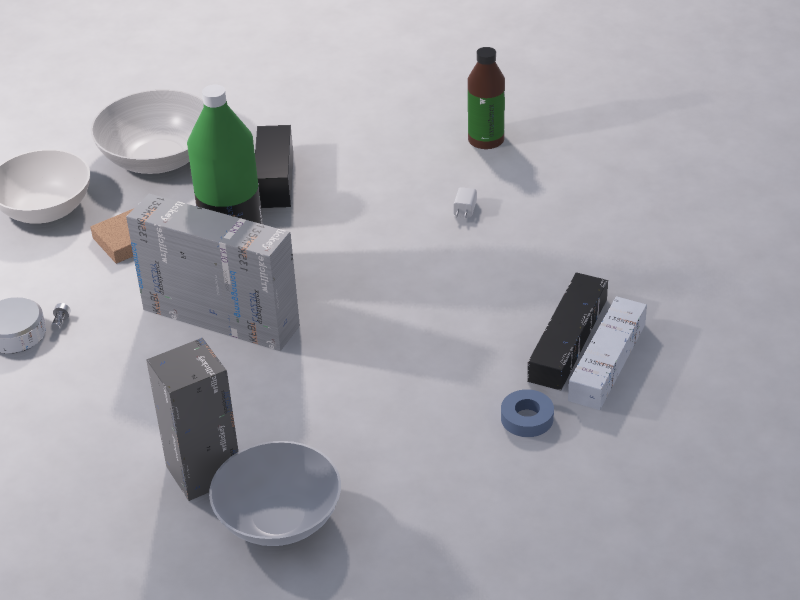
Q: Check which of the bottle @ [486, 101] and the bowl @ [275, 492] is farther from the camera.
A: the bottle
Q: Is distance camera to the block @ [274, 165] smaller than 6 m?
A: yes
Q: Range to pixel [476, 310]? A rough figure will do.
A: about 2.2 m
